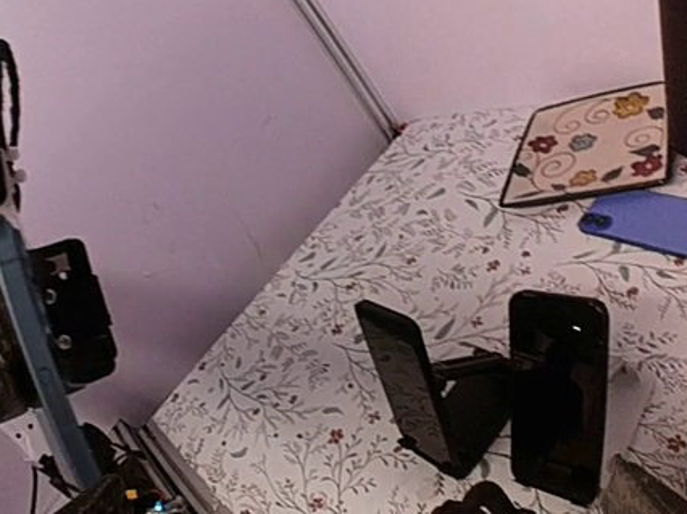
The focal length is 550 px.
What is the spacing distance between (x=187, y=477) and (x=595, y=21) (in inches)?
30.41

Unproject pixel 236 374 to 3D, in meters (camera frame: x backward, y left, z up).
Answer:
(-0.730, 0.146, -0.161)

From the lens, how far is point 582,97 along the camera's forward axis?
0.68m

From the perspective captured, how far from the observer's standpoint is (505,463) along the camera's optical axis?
0.41 meters

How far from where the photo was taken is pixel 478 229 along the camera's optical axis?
0.66m

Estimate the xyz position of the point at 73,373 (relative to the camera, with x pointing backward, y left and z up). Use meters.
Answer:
(-0.214, 0.116, -0.051)

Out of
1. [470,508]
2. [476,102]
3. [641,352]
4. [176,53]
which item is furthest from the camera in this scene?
[476,102]

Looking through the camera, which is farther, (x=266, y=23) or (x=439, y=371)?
(x=266, y=23)

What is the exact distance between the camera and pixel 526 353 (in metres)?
0.34

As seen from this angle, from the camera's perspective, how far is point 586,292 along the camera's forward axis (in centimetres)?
48.2

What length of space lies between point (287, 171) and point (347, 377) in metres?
0.47

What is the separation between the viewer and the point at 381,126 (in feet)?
3.49

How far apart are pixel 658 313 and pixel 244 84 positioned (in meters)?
0.74

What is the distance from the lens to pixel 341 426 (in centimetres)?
54.9

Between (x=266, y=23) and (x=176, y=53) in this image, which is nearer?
(x=176, y=53)

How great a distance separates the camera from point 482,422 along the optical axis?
0.44 meters

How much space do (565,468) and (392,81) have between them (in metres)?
0.80

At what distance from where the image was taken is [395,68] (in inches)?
37.03

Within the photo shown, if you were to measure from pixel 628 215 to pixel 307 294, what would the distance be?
44.7cm

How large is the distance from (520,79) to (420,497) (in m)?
0.62

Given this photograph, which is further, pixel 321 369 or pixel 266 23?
pixel 266 23

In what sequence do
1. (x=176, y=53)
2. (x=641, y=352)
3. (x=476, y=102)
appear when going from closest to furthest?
1. (x=641, y=352)
2. (x=176, y=53)
3. (x=476, y=102)

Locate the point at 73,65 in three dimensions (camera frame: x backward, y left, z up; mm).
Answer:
(-726, 410, 284)
